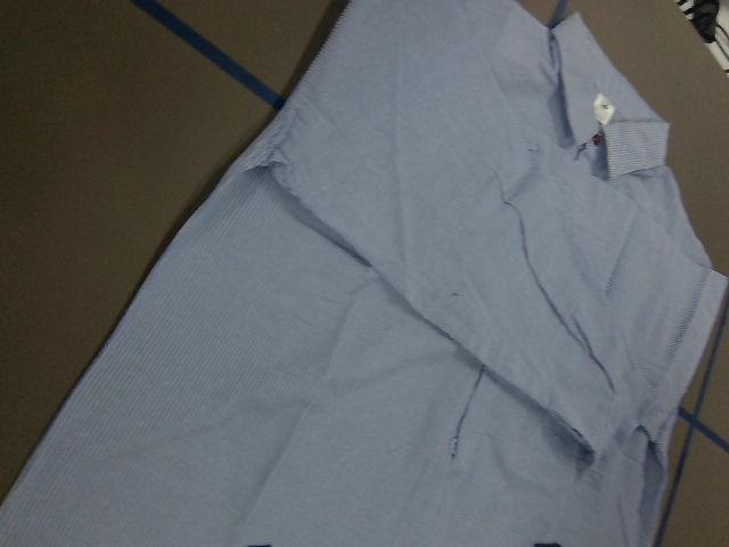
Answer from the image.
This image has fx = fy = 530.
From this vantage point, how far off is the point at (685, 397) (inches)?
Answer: 23.8 in
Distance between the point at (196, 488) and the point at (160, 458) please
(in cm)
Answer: 3.1 cm
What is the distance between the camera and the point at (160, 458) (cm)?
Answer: 31.9 cm
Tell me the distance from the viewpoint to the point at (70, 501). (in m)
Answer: 0.297 m
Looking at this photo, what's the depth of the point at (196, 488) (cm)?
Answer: 33.0 cm
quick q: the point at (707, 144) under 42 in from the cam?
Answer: yes
